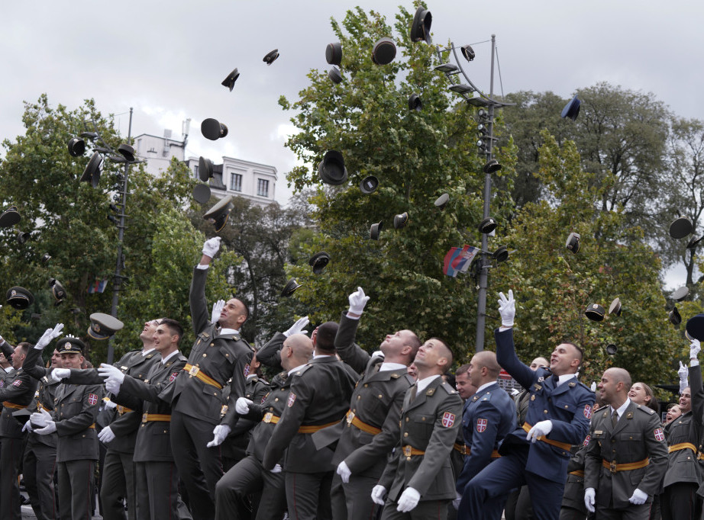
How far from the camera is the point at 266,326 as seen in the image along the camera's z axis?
4469 cm

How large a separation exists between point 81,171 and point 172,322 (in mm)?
26200

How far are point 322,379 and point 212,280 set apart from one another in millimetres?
26683

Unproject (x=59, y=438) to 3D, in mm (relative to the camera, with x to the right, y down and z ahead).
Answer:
(-3397, 2077, 9789)

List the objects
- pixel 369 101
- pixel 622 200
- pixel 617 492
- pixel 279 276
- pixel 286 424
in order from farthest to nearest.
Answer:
pixel 279 276, pixel 622 200, pixel 369 101, pixel 617 492, pixel 286 424

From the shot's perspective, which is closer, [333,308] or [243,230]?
[333,308]

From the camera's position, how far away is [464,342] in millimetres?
24438

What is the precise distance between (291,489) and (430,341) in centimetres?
185

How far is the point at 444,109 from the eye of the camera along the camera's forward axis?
25594 mm

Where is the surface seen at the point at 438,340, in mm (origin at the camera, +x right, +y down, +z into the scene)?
(692, 643, 6734)

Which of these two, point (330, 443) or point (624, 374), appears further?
point (624, 374)

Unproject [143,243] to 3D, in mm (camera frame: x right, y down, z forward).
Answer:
(-8707, -687, 35312)

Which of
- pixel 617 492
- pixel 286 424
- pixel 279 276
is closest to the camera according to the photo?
pixel 286 424

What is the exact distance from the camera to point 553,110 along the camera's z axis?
143ft

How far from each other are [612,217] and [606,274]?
1976mm

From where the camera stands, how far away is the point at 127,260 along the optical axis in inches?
1385

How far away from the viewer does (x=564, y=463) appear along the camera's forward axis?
745 centimetres

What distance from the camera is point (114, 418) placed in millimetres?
10195

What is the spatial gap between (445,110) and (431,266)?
5198 millimetres

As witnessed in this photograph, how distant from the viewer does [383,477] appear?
641 cm

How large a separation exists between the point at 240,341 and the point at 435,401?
2.90 m

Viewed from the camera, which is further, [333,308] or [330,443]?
[333,308]

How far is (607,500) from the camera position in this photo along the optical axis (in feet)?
28.7
